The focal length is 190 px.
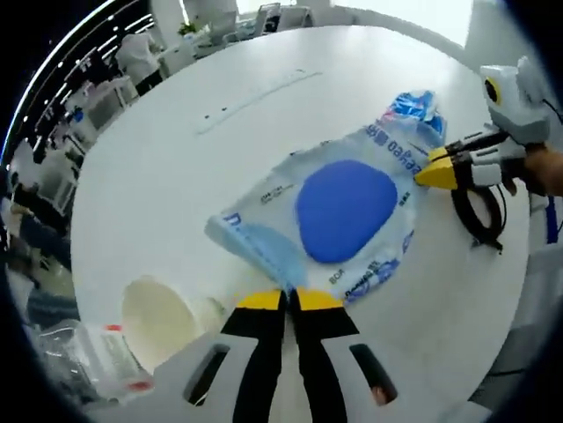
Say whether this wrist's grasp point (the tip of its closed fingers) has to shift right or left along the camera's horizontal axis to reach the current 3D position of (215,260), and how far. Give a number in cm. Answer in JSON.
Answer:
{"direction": "left", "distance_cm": 6.8}

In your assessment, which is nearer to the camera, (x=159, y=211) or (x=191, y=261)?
(x=191, y=261)

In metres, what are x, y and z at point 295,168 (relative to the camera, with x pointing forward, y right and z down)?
(0.182, 0.007, -0.042)

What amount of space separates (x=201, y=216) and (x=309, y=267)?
0.127m

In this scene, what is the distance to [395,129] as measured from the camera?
191 millimetres

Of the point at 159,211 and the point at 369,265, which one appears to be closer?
the point at 369,265

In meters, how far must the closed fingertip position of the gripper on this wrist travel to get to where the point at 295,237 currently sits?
0.041

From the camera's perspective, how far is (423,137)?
18.3cm

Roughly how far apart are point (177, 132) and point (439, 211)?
413 millimetres

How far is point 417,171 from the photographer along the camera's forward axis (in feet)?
0.524

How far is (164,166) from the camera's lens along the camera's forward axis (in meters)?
0.237

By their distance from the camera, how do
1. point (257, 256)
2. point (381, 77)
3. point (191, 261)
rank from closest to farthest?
point (257, 256)
point (191, 261)
point (381, 77)

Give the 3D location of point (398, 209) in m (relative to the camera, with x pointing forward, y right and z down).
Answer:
(0.158, 0.106, -0.002)

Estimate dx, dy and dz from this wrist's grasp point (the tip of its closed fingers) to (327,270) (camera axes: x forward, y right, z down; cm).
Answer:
(1.9, 3.4, -0.3)

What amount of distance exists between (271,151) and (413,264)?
199 millimetres

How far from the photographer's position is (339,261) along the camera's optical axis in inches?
5.66

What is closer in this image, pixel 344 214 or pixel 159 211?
pixel 344 214

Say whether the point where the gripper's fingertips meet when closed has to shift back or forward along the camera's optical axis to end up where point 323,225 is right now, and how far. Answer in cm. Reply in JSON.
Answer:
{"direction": "forward", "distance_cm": 3.0}

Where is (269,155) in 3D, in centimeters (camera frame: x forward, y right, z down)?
(21.4, -2.2, -6.6)

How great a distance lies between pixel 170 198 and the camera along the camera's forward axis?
8.11 inches

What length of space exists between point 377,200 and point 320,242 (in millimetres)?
69

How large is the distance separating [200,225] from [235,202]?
47 mm

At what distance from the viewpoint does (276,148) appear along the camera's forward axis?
21.8cm

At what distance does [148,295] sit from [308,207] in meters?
0.141

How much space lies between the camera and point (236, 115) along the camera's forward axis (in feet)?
0.865

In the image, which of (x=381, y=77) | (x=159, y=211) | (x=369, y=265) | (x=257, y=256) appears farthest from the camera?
(x=381, y=77)

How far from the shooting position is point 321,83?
0.951 feet
